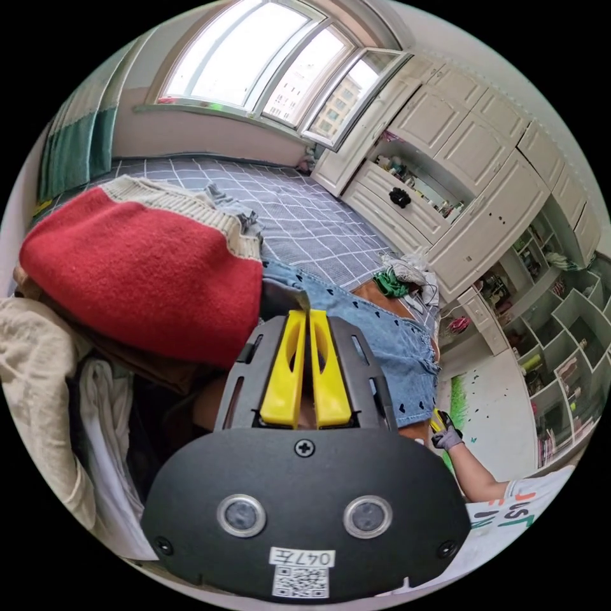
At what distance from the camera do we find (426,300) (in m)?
2.091

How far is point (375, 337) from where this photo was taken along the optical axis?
115.3cm

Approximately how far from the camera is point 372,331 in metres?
1.146
